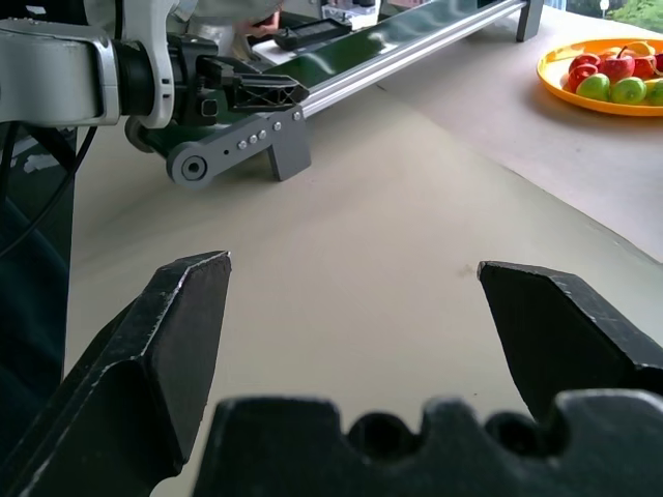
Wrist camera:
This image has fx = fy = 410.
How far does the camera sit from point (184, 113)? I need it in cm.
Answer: 30.3
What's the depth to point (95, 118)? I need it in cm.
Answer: 25.0
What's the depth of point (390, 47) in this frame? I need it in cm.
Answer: 47.6
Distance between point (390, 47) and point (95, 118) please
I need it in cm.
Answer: 34.9
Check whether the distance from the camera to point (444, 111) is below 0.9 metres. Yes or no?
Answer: Yes
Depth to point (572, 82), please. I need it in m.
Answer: 0.466
